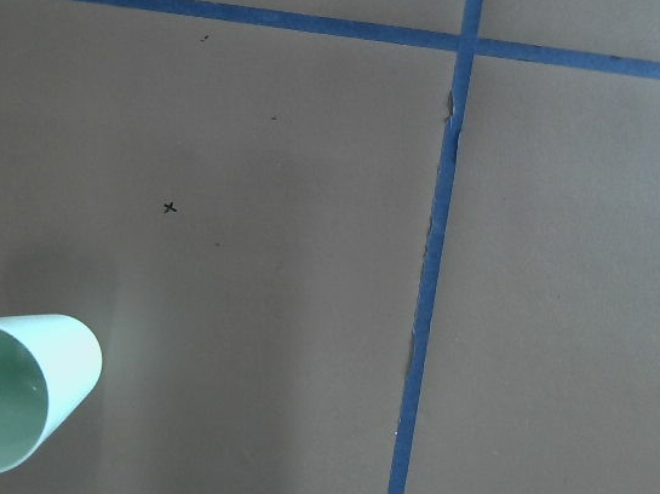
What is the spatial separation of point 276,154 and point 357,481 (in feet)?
0.685

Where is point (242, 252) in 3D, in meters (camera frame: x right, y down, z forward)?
(-0.054, 0.003, 0.346)

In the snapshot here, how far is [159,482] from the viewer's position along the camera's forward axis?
0.353 m

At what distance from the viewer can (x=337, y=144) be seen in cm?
34.2

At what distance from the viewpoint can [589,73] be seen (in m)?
0.337

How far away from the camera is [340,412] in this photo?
1.143ft

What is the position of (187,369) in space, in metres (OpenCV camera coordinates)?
(-0.089, 0.077, 0.350)

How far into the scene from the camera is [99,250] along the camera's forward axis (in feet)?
1.142

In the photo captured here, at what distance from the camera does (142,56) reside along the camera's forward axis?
1.126 feet

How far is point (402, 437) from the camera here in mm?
348

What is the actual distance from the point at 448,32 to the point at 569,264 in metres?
0.159

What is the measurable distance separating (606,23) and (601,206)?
0.359ft

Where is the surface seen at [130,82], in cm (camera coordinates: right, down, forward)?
(-12.4, -10.2, 34.4)

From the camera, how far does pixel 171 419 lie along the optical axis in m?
0.351

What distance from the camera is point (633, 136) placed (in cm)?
33.8

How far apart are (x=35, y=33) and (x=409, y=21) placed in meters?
0.232

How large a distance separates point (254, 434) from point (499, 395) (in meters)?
0.153

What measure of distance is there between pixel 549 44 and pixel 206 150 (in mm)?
217
